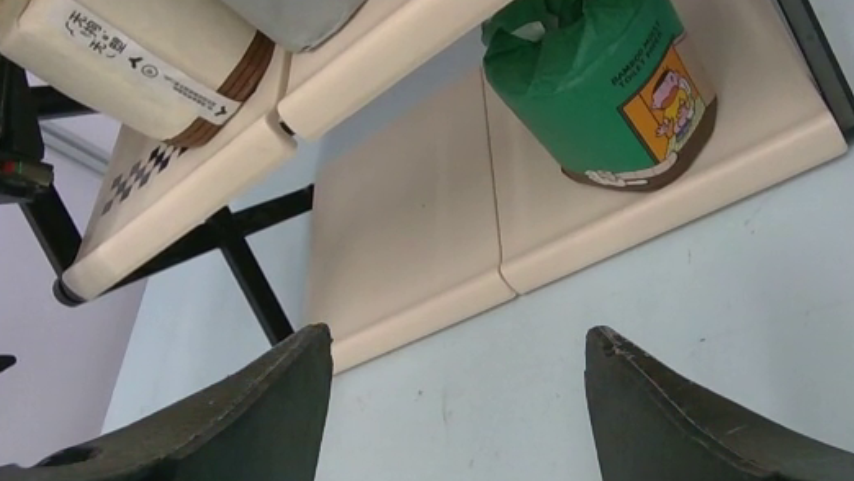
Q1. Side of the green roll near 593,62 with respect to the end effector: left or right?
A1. right

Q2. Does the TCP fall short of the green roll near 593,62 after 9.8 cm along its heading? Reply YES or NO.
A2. YES

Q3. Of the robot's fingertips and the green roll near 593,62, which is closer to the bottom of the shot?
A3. the robot's fingertips

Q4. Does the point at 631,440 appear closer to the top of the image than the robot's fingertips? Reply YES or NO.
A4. NO

